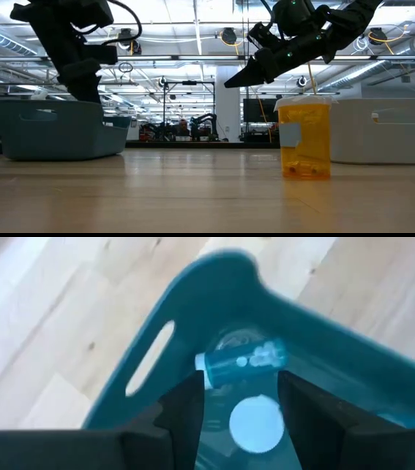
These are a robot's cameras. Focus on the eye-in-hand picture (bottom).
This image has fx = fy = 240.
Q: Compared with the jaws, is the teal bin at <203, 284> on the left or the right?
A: left
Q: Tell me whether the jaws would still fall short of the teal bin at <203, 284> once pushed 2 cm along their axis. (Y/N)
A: Y
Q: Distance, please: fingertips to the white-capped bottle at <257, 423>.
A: 2.4 cm
